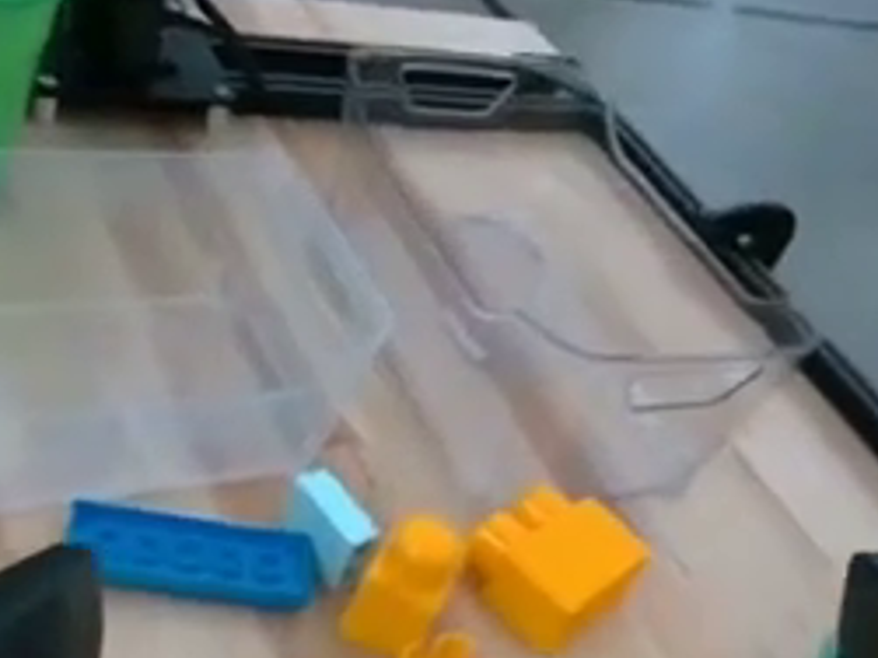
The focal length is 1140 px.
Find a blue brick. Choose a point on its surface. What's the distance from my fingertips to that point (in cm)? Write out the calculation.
Where the fingertips would meet: at (479, 595), depth: about 10.9 cm
Blue brick: at (180, 554), depth: about 45.4 cm
Ahead = object depth - fingertip depth = 45.4 - 10.9 = 34.5 cm
Right of the fingertips: about -8.6 cm
Down from the fingertips: about 4.3 cm
Distance = sqrt(ahead^2 + right^2 + down^2) = sqrt(34.5^2 + (-8.6)^2 + 4.3^2) = 35.8 cm
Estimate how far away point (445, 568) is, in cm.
43.9
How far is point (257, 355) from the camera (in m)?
0.572
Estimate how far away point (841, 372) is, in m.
0.698
